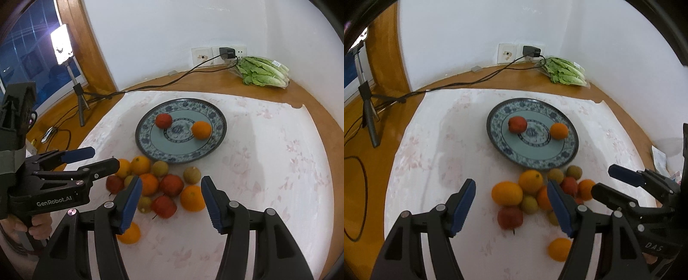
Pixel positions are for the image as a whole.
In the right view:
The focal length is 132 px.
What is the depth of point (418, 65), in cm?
25.4
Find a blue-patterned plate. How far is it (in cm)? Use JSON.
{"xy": [538, 162], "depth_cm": 20.2}
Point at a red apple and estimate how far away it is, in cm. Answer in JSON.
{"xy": [517, 124], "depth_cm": 21.4}
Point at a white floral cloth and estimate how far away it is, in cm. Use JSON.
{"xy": [440, 150], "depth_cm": 19.5}
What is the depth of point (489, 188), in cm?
17.5
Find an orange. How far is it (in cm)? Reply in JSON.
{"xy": [559, 131], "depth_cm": 22.3}
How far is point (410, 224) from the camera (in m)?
0.053
